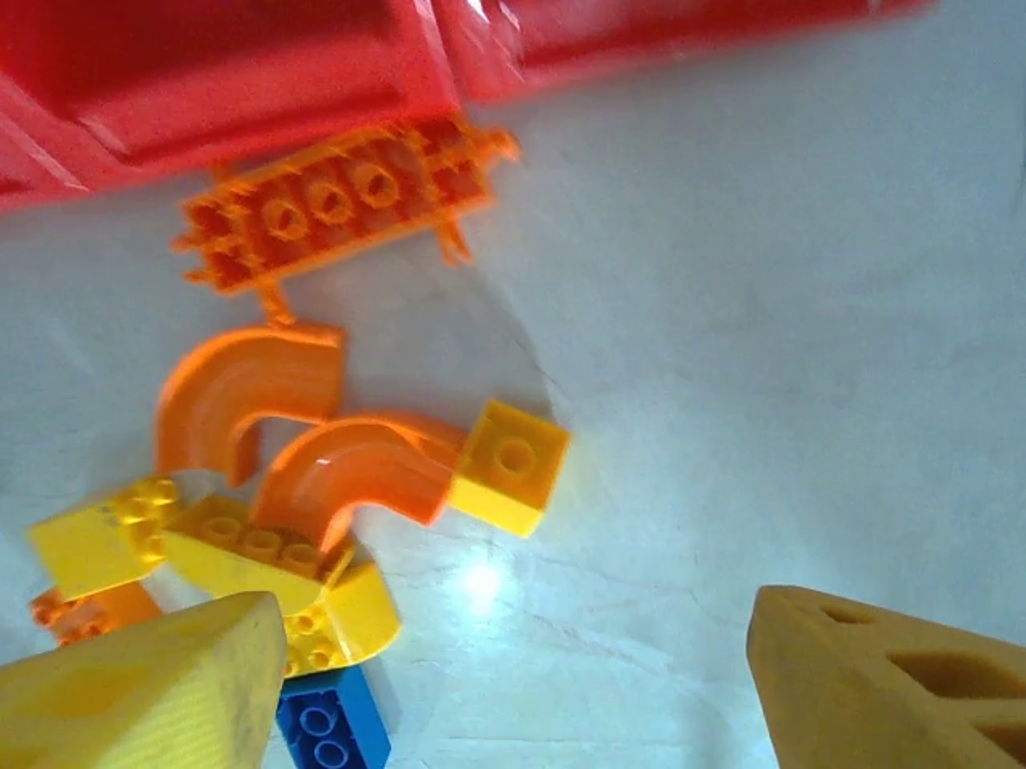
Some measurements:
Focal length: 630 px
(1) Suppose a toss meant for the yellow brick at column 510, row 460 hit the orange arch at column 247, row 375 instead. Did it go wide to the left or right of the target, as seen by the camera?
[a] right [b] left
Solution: [b]
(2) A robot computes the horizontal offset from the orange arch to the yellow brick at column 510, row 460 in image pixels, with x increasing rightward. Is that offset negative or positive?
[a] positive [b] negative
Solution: [a]
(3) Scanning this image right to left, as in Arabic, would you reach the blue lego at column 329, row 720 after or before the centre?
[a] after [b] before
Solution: [a]
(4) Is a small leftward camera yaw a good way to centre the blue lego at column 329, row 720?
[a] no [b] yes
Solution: [b]
